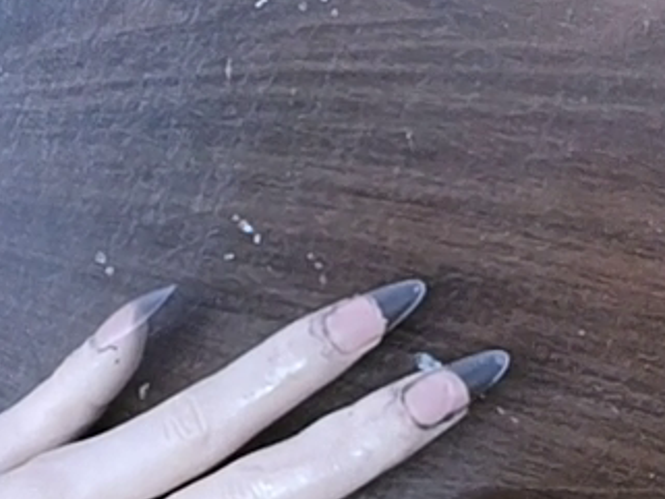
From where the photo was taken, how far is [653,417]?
0.12 metres

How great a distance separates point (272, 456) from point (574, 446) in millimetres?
60

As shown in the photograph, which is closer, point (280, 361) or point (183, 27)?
point (280, 361)

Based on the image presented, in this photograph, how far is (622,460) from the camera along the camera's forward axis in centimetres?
12.5

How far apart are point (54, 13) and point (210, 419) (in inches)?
7.68

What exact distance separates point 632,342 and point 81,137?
177 millimetres

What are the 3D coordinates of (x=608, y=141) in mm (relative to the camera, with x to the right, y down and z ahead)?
(61, -25, 149)

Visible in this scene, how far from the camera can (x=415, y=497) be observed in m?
0.14

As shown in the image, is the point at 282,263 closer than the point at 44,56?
Yes

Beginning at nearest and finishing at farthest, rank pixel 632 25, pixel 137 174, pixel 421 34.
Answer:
pixel 632 25, pixel 421 34, pixel 137 174

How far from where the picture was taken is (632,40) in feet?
0.51

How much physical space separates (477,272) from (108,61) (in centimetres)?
15.1

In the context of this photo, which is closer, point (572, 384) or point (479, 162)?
point (572, 384)

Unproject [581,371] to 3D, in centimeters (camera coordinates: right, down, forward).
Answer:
(5.0, 2.4, 13.5)

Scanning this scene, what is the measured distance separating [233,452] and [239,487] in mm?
13

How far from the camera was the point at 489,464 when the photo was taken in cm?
13.5

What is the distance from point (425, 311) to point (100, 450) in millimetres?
78

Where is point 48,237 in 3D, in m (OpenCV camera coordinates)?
(-0.090, -0.005, 0.211)

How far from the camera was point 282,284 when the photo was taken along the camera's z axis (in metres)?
0.17

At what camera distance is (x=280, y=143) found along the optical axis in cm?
18.5

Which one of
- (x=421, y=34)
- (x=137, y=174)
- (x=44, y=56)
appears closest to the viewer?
(x=421, y=34)

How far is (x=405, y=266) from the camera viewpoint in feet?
0.52

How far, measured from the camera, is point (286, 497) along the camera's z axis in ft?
0.42
